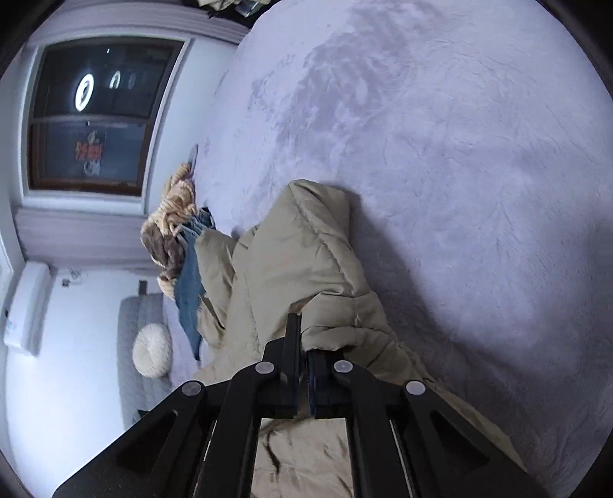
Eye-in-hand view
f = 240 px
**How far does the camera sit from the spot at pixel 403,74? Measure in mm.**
122 mm.

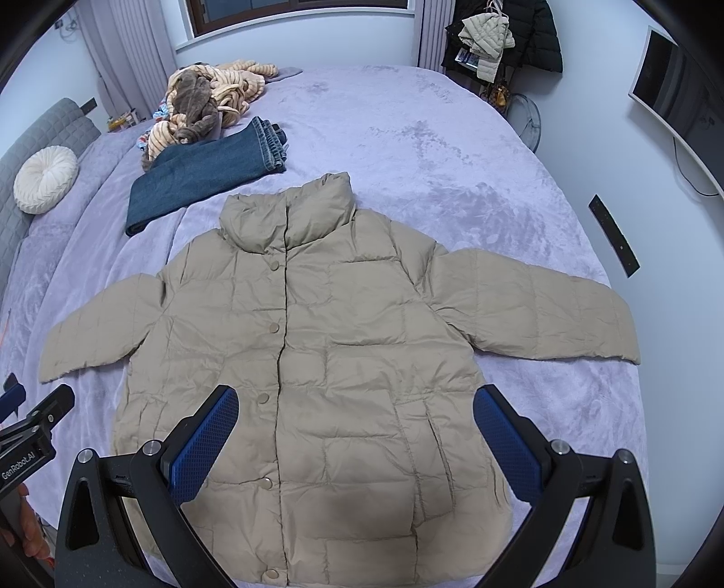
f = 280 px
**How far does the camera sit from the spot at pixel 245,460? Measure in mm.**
269 mm.

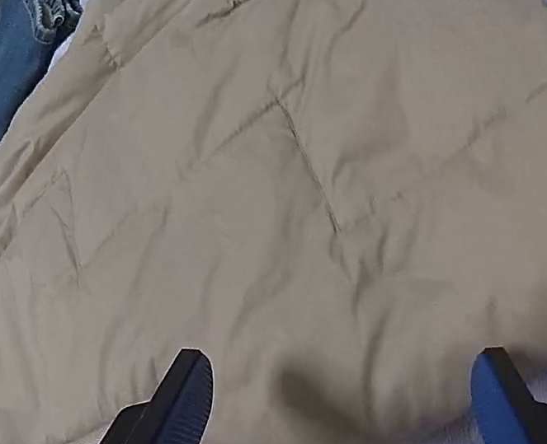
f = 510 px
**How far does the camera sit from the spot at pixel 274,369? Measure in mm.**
149 mm.

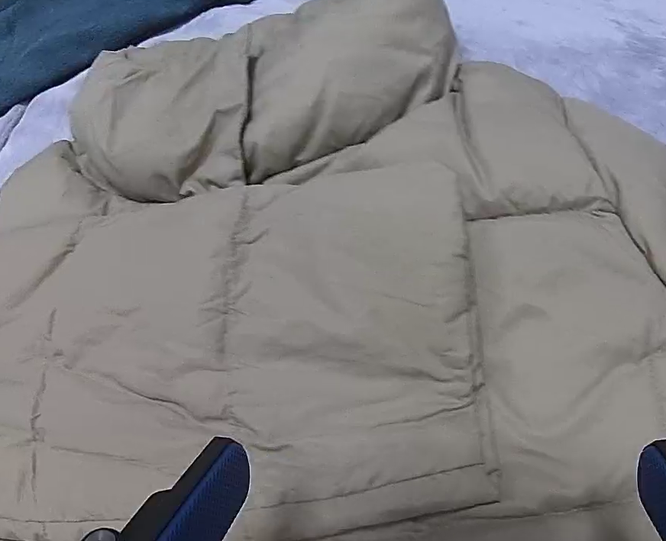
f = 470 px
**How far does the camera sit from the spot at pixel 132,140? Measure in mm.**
227 mm.

